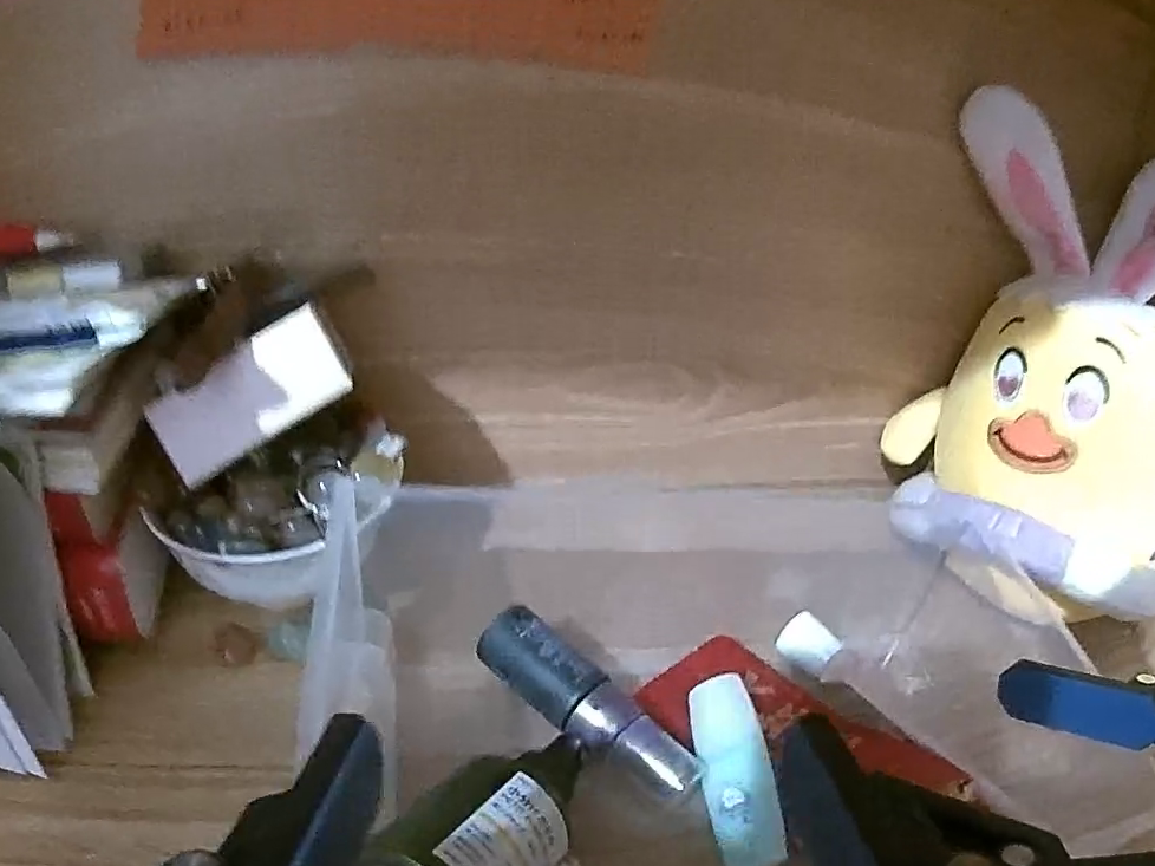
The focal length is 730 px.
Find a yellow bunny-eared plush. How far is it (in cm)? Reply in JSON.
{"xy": [1069, 463], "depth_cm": 27.7}
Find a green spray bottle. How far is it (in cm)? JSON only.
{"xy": [467, 859], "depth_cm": 15.8}
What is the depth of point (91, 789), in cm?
20.0
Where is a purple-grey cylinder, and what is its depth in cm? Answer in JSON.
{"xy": [585, 700], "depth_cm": 23.8}
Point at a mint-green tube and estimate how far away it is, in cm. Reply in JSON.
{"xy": [738, 776], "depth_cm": 22.7}
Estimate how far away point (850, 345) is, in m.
0.36
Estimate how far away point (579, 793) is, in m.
0.24
